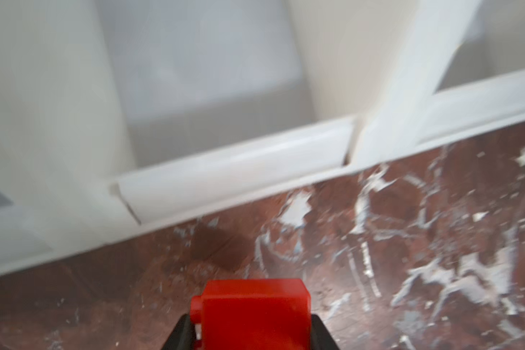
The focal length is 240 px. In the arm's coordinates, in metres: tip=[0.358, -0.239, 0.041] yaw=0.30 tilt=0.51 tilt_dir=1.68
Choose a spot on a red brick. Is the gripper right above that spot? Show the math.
Red brick: pixel (256, 349)
Going straight down, the gripper lands at: (250, 330)
Error right in the picture ≈ 0.002 m
Error up in the picture ≈ -0.002 m
Picture right, in the arm's axes = (cos(yaw), sin(yaw)) = (cos(0.30), sin(0.30)) = (0.955, 0.296)
Picture up, in the arm's axes = (-sin(yaw), cos(yaw)) = (-0.296, 0.955)
Move = error right * picture right + error up * picture up = 0.002 * (0.955, 0.296) + (-0.002) * (-0.296, 0.955) = (0.003, -0.001) m
New position = tip + move = (0.358, -0.239) + (0.003, -0.001) = (0.361, -0.240) m
Distance to move = sqrt(0.003^2 + (-0.001)^2) = 0.003 m
Lined up (within 0.02 m)? 0.003 < 0.02, so yes
